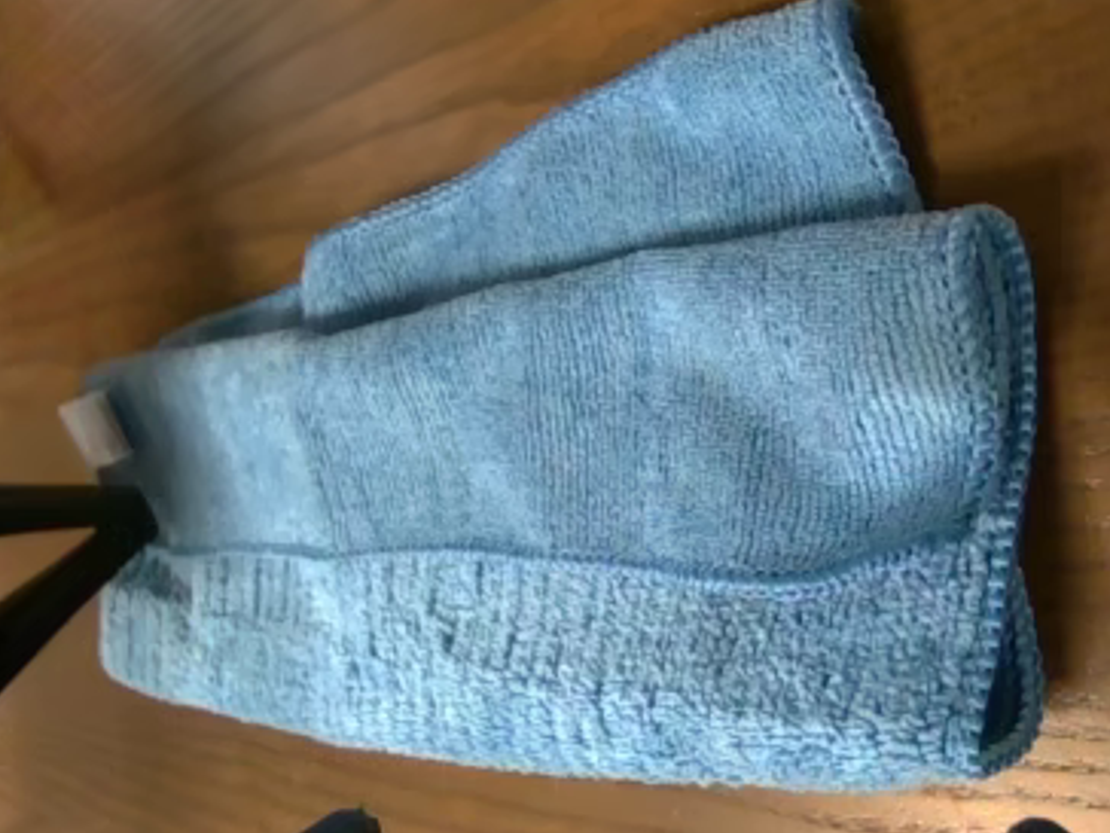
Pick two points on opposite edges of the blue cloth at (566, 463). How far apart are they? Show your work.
True size ~ 13.1 cm
Opposite edges: (558, 114), (574, 773)
Size in pixels = sqrt((574 - 558)**2 + (773 - 114)**2) = 659 px
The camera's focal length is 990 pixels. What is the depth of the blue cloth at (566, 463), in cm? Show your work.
Distance from the camera = focal length * true size / size in pixels = 990 * 13.1 / 659 = 19.7 cm
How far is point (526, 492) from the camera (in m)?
0.198
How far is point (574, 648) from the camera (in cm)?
19.3
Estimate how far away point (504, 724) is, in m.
0.206
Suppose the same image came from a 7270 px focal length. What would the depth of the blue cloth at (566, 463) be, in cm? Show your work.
Distance from the camera = focal length * true size / size in pixels = 7270 * 13.1 / 659 = 144.5 cm
